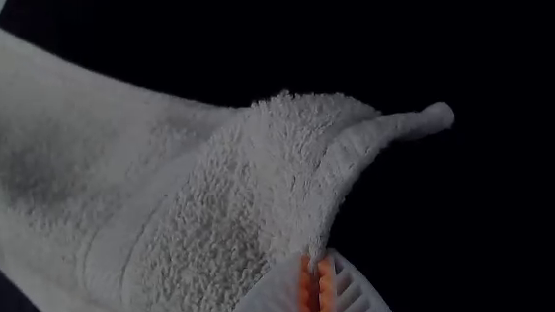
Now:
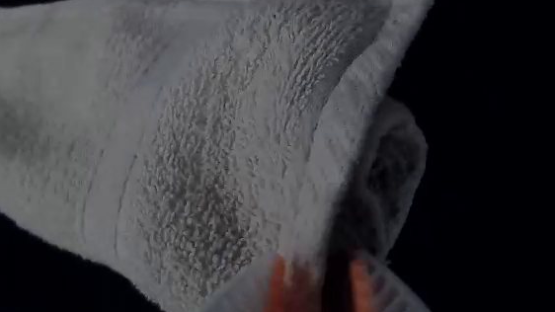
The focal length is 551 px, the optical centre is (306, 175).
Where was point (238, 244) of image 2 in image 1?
moved
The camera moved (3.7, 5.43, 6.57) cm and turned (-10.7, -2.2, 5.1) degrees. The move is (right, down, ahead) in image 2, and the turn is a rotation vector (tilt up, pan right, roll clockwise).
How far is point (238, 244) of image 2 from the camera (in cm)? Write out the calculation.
In image 1: it moved, so can't triangulate
Depth ~ 13.1 cm
